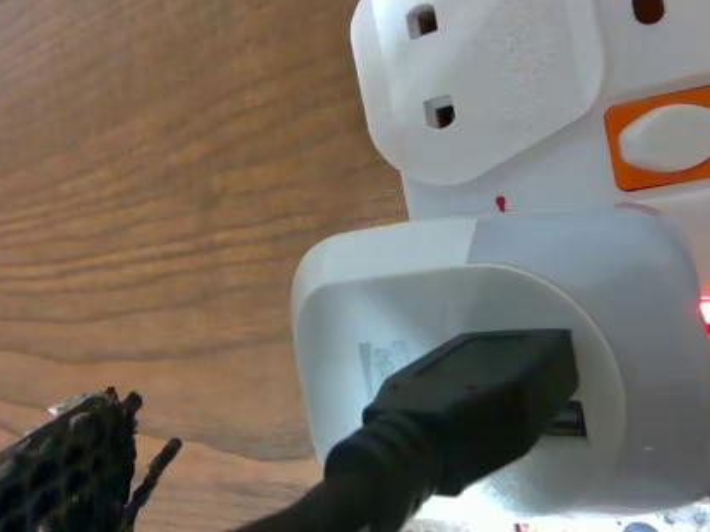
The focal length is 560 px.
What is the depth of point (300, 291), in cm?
9.8
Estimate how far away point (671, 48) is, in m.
0.094
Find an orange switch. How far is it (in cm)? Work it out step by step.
Location: (674, 139)
Endpoints: (666, 95), (683, 182)
Apparent span = √((683 − 666)² + (182 − 95)²) = 89 px
Actual span ≈ 1.5 cm
Distance from the camera = focal length × actual span ÷ apparent span = 560 × 1.5 ÷ 89 = 9.4 cm
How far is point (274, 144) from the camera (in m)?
0.166
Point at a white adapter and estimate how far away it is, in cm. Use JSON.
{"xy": [520, 288], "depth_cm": 7.5}
